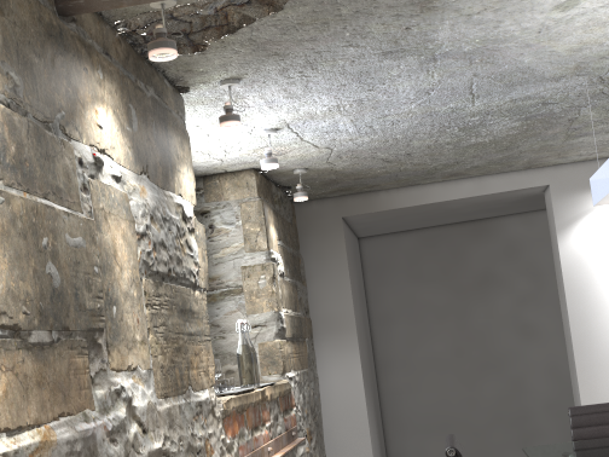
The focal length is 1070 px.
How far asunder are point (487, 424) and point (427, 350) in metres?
0.70

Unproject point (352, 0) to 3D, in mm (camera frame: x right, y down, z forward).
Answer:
(135, -640, 3048)

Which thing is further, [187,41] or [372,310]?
[372,310]

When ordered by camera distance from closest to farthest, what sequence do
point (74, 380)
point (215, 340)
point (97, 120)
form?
point (74, 380) < point (97, 120) < point (215, 340)

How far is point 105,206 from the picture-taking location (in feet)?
8.75

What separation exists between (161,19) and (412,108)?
1.69 m

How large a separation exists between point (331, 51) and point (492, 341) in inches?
186

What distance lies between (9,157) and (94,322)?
1.64 ft

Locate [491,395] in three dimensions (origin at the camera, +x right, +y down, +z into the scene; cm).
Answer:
(137, 123, 782)

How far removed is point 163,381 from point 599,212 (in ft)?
13.8

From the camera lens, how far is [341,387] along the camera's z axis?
6599 mm

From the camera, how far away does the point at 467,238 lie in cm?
796

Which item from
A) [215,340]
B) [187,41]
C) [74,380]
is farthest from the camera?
[215,340]

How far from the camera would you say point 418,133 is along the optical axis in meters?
5.06

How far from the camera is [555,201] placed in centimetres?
656

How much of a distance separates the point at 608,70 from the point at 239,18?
180cm

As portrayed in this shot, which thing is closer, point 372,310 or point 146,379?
point 146,379

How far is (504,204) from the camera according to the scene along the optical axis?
23.9 feet

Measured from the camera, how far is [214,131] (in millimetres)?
4471

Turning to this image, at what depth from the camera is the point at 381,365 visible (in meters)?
7.94

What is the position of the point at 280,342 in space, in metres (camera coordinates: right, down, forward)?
(-0.12, 0.57, 5.32)

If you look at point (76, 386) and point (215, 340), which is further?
point (215, 340)

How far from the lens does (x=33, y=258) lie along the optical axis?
211 cm
